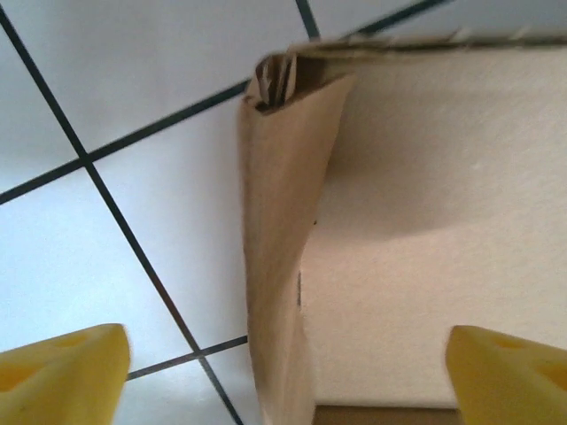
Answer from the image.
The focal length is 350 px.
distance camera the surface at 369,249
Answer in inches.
5.6 in.
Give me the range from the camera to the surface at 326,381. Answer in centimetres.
16.7 cm.
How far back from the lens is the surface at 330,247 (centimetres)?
14.2 cm.
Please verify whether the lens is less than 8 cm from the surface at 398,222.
No.
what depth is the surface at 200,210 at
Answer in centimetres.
14.3 cm.
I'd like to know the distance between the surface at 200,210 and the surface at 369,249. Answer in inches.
2.8 in.
